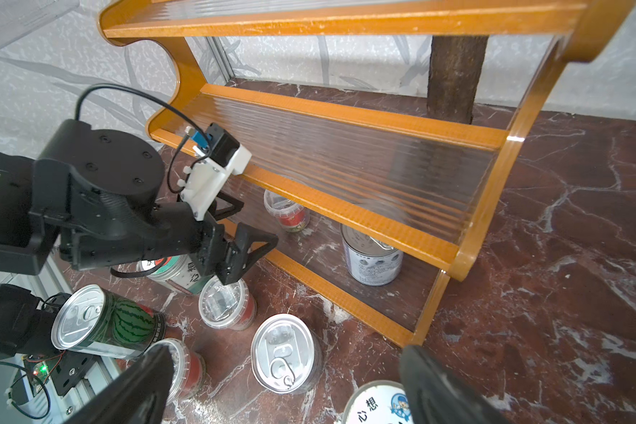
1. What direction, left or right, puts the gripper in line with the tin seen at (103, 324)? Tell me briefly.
My answer: left.
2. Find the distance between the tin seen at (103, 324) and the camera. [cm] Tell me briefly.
About 30.5 cm.
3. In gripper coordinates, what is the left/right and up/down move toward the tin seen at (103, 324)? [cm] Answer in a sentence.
Shift 23.2 cm left and 16.2 cm down.
